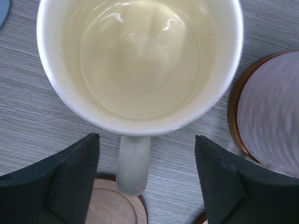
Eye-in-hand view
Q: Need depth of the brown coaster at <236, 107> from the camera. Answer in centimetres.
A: 18.5cm
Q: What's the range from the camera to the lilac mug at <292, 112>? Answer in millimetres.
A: 124mm
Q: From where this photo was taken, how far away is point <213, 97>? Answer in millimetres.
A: 98mm
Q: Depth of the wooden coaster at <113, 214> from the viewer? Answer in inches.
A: 7.7in
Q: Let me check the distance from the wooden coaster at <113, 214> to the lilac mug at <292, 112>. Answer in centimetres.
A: 16.5cm
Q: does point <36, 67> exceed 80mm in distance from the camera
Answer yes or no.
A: yes
